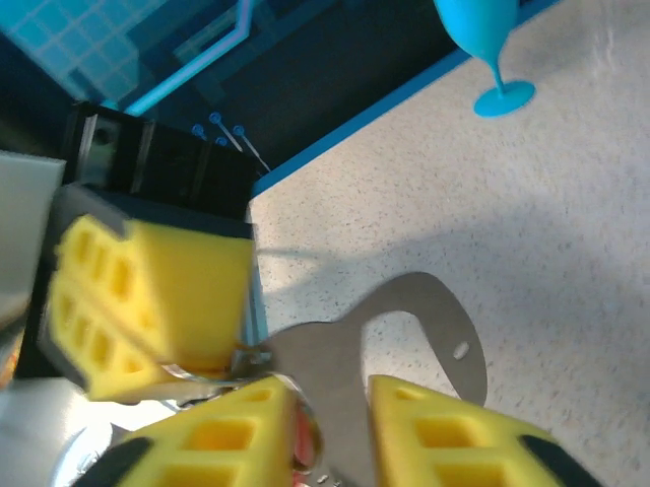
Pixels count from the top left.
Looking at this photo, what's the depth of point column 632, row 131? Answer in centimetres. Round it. 38cm or so.
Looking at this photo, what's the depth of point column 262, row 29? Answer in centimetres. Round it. 60cm or so.
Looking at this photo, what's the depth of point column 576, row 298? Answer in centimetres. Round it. 30cm or so.
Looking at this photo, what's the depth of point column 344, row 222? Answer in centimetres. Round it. 51cm or so.
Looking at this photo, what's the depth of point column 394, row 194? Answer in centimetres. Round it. 50cm or so.
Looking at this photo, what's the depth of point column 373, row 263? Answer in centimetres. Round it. 44cm or so.
